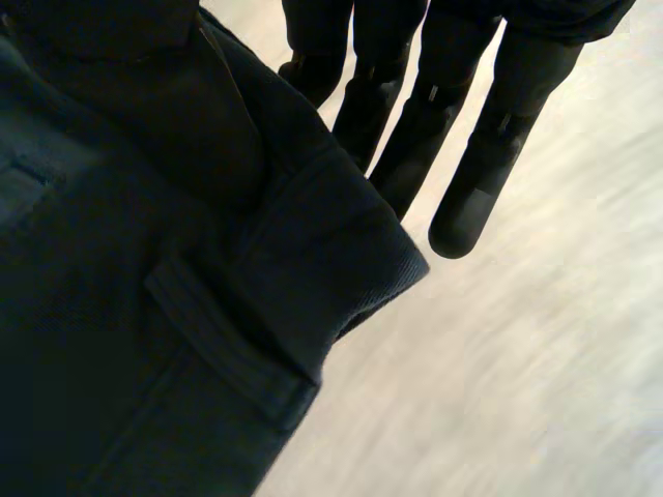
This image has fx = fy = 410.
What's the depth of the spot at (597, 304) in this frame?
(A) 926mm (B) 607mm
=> (B) 607mm
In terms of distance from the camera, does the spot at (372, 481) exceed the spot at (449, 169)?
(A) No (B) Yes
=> (A) No
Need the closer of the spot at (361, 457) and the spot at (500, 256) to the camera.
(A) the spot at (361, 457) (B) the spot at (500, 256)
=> (A) the spot at (361, 457)
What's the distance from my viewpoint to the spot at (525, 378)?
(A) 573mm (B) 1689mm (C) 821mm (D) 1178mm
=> (A) 573mm
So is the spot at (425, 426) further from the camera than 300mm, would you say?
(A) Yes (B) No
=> (A) Yes
